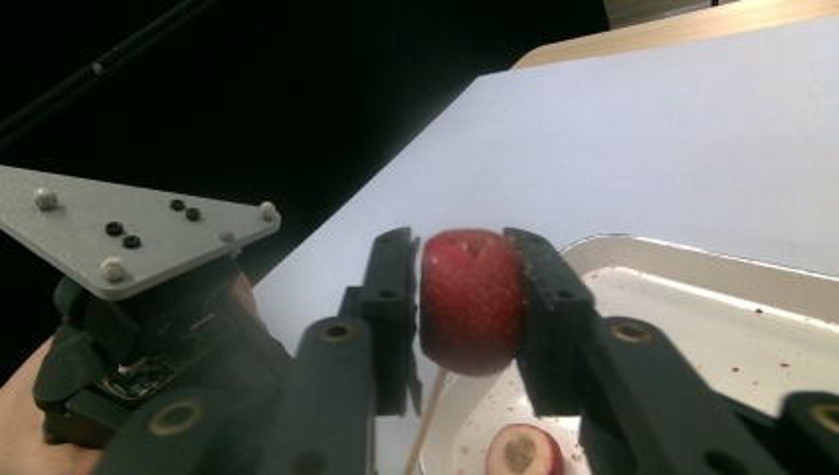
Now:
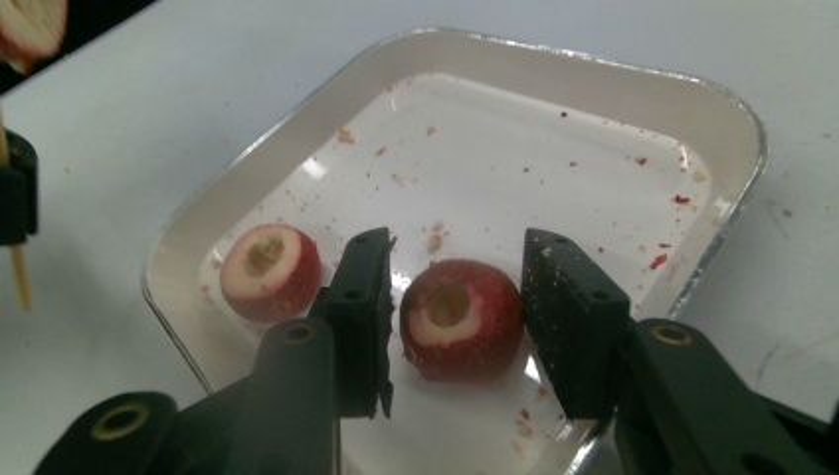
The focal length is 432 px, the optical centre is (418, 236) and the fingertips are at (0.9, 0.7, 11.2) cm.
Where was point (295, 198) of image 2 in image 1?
[519, 389]
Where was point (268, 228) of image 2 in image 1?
[516, 427]
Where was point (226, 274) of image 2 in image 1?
[490, 466]
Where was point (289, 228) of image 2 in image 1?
[536, 429]
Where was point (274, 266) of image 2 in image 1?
[531, 464]
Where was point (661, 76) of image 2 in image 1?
out of view
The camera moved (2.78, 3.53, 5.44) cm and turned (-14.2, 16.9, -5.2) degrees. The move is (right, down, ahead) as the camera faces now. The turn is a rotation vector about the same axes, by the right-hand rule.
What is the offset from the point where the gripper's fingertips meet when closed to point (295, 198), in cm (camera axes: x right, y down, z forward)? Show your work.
Same point in image 1: (519, 389)
Lens distortion: small
Corrected for the turn = (519, 389) rotated by (14.2, -16.9, 5.2) degrees = (379, 276)
Parallax in x = 379 - 295 = 84 px
Pixels from centre = 379 - 418 = -39 px
Depth = (focal length * move right - pixels from centre * move ahead) / parallax = (432 * 2.78 - (-39) * 5.44) / 84 = (1200.96 - (-212.16)) / 84 = 1413.12 / 84 = 16.8 cm
Right of the camera = (x - centre x) * depth / focal length = (295 - 418) * 16.8 / 432 = -4.8 cm
Down from the camera = (y - centre y) * depth / focal length = (198 - 236) * 16.8 / 432 = -1.5 cm
From the fingertips = (right, down, depth) - fingertips = (-4.8, -1.5, 16.8) - (0.9, 0.7, 11.2) = (-5.7, -2.2, 5.6) cm
Between the fingers? no
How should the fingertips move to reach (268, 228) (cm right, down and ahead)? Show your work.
Same point in image 1: (516, 427)
Lens distortion: small
Corrected for the turn = (516, 427) rotated by (14.2, -16.9, 5.2) degrees = (373, 309)
Parallax in x = 373 - 268 = 105 px
Pixels from centre = 373 - 418 = -45 px
Depth = (focal length * move right - pixels from centre * move ahead) / parallax = (432 * 2.78 - (-45) * 5.44) / 105 = (1200.96 - (-244.8)) / 105 = 1445.76 / 105 = 13.8 cm
Right of the camera = (x - centre x) * depth / focal length = (268 - 418) * 13.8 / 432 = -4.8 cm
Down from the camera = (y - centre y) * depth / focal length = (228 - 236) * 13.8 / 432 = -0.3 cm
From the fingertips = (right, down, depth) - fingertips = (-4.8, -0.3, 13.8) - (0.9, 0.7, 11.2) = (-5.7, -1.0, 2.6) cm
Between the fingers? no
